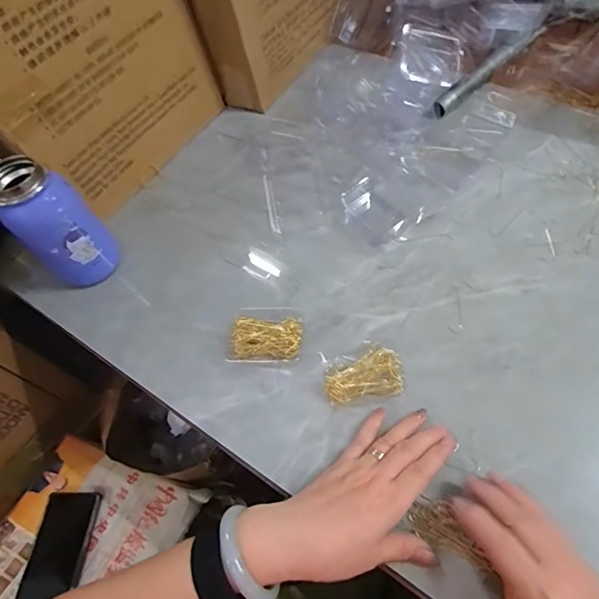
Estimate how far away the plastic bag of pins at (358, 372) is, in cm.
42.8
